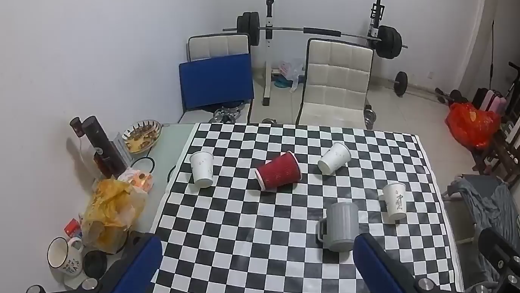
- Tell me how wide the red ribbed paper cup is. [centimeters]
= 7.4
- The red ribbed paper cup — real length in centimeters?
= 11.5
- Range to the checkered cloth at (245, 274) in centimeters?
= 50.2
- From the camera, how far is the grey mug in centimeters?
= 49.5
